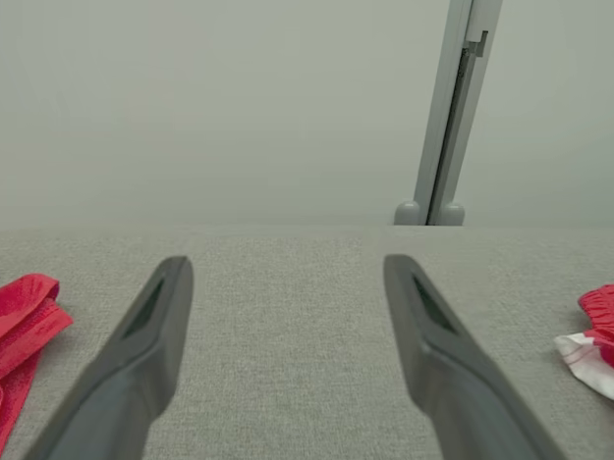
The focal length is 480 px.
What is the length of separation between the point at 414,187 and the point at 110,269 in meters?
0.535

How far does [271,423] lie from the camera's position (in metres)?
0.245

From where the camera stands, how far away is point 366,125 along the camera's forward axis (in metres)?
0.724

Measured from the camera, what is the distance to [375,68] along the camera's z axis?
68.3cm

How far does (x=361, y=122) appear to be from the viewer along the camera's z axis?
0.722 metres

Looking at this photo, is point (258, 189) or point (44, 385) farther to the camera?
point (258, 189)

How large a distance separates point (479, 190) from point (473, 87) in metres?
0.171

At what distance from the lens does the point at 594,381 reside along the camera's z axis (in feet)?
0.883

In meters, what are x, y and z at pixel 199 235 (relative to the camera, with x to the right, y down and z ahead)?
(-0.095, 0.006, 0.431)

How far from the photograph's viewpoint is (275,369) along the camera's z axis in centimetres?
27.7

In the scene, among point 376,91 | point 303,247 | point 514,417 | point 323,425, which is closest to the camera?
point 514,417

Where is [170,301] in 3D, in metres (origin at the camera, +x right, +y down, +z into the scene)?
(-0.025, 0.013, 0.088)

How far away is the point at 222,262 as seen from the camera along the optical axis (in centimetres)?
38.4

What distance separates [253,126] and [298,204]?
0.147 m

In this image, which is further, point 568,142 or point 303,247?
point 568,142

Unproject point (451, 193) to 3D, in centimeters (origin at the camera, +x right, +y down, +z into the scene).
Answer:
(23.5, -5.9, 79.2)

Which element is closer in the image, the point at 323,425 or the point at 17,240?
the point at 323,425

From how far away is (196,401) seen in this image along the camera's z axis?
25.4 centimetres

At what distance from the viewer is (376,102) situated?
0.708 meters

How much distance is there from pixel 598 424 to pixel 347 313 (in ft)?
0.503

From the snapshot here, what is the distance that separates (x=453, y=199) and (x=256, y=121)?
13.51 inches

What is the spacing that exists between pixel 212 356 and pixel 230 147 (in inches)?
19.23

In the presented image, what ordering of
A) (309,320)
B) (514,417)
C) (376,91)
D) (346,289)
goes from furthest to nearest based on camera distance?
(376,91) → (346,289) → (309,320) → (514,417)
